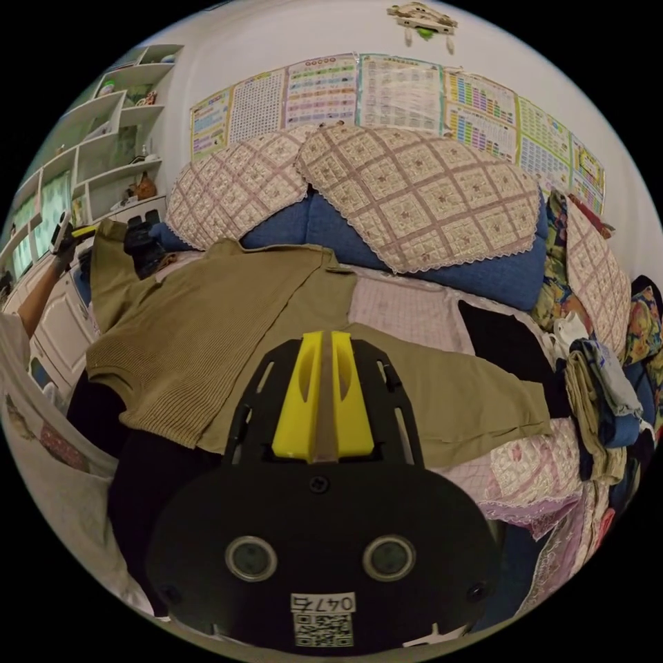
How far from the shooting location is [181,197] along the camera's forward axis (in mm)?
996

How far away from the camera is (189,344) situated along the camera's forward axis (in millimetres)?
471

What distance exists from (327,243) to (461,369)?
803 mm

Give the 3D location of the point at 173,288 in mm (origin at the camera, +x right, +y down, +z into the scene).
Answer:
(-728, -216, 696)

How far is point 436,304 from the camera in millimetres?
712

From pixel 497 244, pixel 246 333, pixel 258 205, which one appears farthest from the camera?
pixel 258 205

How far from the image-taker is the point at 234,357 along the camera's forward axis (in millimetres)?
455

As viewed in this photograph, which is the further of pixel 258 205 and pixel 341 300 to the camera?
pixel 258 205

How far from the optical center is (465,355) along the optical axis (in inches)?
18.96

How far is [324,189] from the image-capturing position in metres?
0.822

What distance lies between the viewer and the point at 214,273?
777 mm

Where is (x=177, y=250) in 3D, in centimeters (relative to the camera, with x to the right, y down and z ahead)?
(-118.8, -65.2, 112.0)

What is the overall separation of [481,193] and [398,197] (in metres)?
0.419

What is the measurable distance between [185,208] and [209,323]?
1227 mm

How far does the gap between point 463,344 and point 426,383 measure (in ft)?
0.728

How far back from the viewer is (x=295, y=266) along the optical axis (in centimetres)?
85.2

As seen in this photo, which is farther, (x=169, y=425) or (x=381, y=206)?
(x=381, y=206)

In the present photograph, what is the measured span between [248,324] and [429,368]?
1.729 ft

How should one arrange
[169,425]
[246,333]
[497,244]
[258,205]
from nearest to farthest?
[169,425] → [246,333] → [497,244] → [258,205]

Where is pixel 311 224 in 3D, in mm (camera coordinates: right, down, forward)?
(-112, -591, 929)

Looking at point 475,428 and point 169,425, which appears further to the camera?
point 475,428

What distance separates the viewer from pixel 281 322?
1.880 ft

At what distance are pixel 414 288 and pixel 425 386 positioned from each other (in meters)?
0.528
